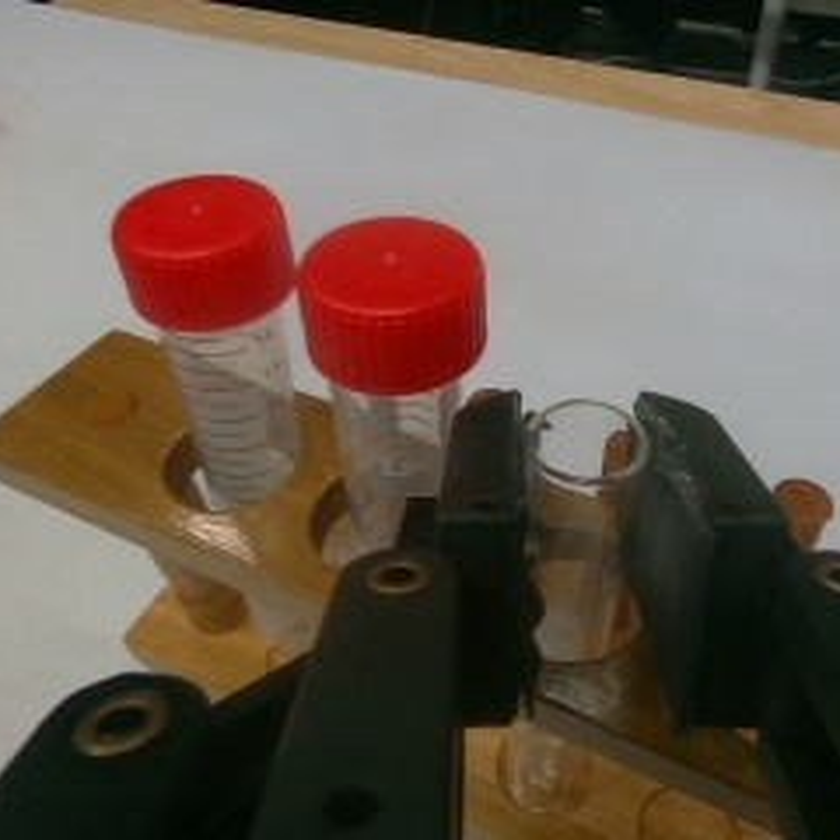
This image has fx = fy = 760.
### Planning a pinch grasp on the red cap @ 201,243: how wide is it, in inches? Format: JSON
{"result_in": 0.8}

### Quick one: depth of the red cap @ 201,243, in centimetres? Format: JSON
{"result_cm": 8.8}

